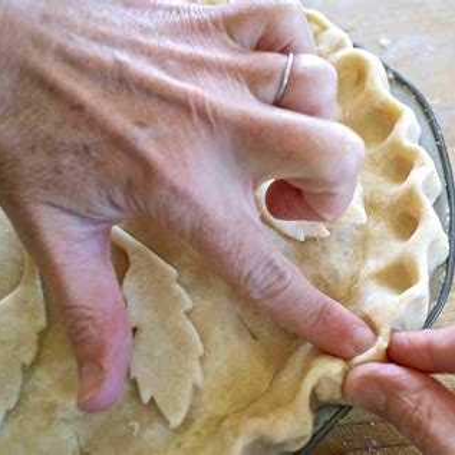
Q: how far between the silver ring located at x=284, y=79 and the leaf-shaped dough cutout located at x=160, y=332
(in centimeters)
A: ~10.1 centimetres
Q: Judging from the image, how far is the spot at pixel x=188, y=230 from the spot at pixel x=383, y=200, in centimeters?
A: It comes to 10.2 centimetres.
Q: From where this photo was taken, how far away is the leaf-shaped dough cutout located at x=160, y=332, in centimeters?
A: It's roughly 43.6 centimetres from the lens.
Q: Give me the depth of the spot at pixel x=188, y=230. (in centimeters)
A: The camera is 40.6 centimetres from the spot at pixel x=188, y=230.
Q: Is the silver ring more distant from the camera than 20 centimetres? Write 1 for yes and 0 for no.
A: 1
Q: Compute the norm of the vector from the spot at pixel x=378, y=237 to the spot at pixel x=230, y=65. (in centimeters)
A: Straight line: 9.5 centimetres.
